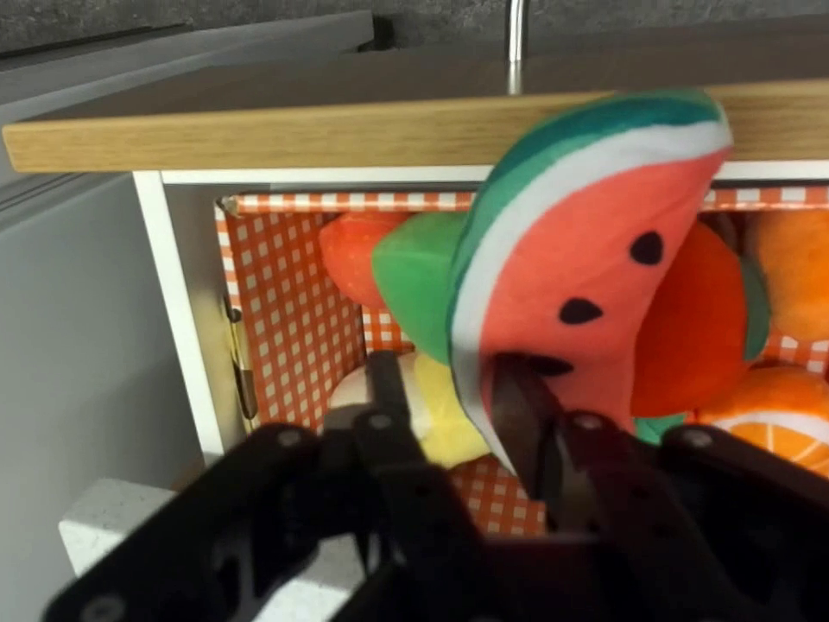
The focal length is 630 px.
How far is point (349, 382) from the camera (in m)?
0.323
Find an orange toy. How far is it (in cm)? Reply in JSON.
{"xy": [690, 346], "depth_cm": 21.7}
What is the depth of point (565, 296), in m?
0.142
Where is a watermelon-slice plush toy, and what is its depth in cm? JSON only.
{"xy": [590, 195], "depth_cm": 12.6}
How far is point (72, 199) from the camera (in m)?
0.370
